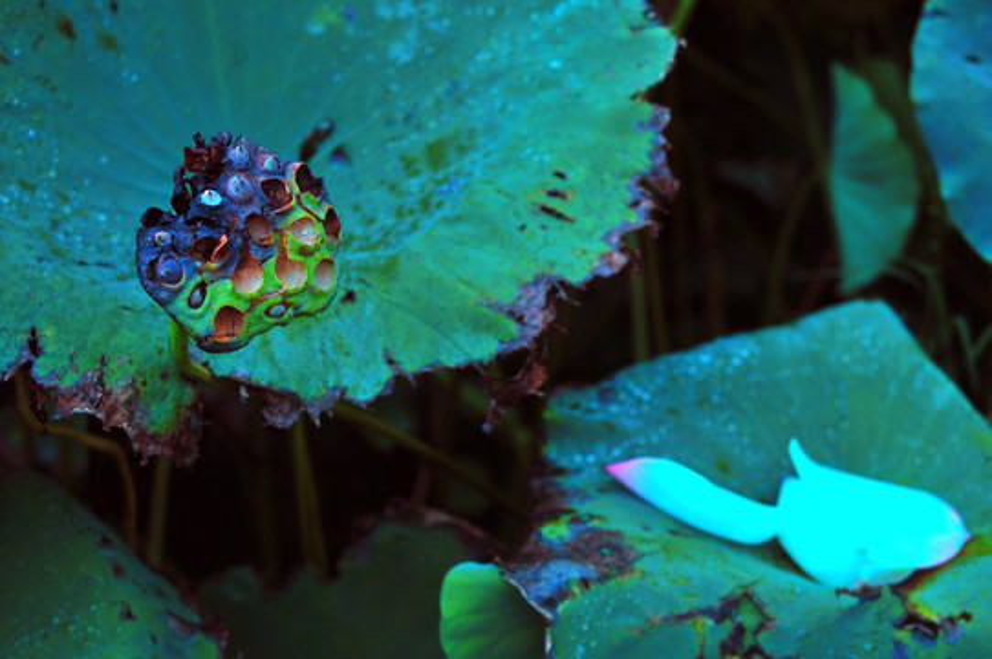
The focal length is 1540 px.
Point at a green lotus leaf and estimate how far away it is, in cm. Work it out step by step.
Location: (868, 182)
Edge pixels: (861, 77), (875, 275)
Apparent size = √((875 − 861)² + (275 − 77)²) = 198 px
Real size ≈ 16.1 cm
Depth = focal length × real size / apparent size = 1540 × 16.1 / 198 = 125.2 cm
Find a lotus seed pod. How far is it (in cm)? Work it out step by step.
Location: (238, 244)
Edge pixels: (189, 334), (284, 162)
Apparent size = √((284 − 189)² + (334 − 162)²) = 196 px
Real size ≈ 8.5 cm
Depth = focal length × real size / apparent size = 1540 × 8.5 / 196 = 66.8 cm
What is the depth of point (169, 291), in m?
0.658
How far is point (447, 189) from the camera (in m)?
0.832
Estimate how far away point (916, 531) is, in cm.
80.7
